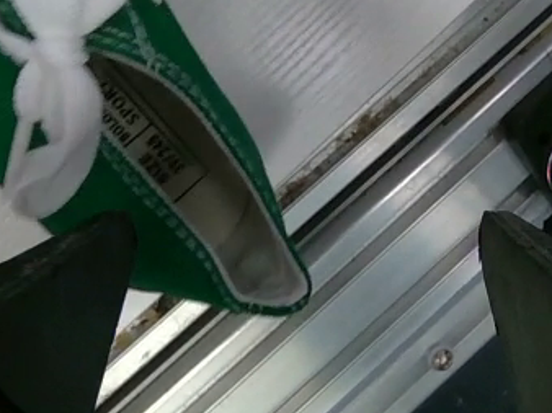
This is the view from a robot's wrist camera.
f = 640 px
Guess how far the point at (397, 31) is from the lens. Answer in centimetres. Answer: 23.3 centimeters
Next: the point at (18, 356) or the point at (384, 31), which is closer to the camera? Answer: the point at (18, 356)
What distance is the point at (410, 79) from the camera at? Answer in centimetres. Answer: 24.1 centimeters
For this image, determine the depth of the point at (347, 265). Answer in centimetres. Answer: 25.8 centimeters
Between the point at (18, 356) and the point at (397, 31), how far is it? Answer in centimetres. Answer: 18.0 centimeters
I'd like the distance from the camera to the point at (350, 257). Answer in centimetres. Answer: 25.7 centimeters
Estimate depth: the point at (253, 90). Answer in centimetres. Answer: 22.9 centimeters
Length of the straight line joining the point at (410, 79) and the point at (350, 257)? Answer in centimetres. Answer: 7.4 centimeters
